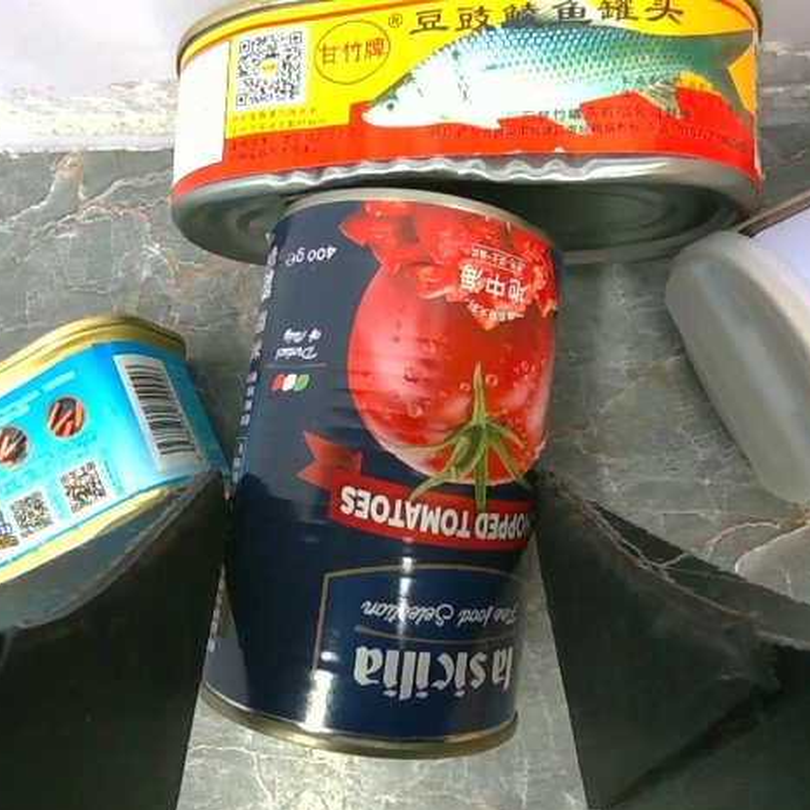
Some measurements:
Q1. Imagine arms parked at each side of the frame. Which arm, right or left, would need to stretch less to reach the white-lidded can @ (807, 311)?
A1. Right

Q2. If the labelled can @ (394, 429) were shoved sideways into the white-lidded can @ (807, 311), which side of the labelled can @ (394, 429) would take the hit, right or left, as the camera sees it?
A2. Right

Q3. A cursor meant for the oval can @ (59, 443) was placed on the labelled can @ (394, 429) by mistake. Which direction, as seen in this photo, corrects it: right or left?
A3. Left

